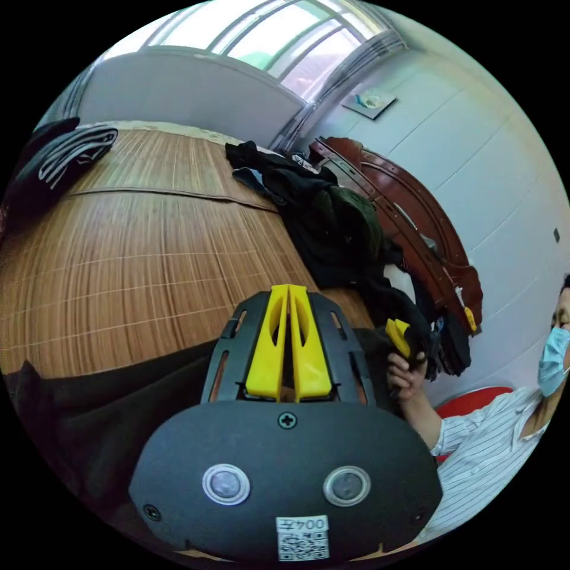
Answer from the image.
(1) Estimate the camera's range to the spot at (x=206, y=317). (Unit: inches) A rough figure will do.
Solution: around 10 in
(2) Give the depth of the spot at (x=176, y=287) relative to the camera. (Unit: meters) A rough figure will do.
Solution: around 0.25 m
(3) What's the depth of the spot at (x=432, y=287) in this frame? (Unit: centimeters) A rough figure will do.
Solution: around 99 cm
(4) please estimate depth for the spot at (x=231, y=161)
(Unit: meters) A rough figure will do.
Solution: around 0.63 m
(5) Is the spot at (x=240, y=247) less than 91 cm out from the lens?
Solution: yes
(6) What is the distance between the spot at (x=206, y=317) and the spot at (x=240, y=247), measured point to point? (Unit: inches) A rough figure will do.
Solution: around 8 in
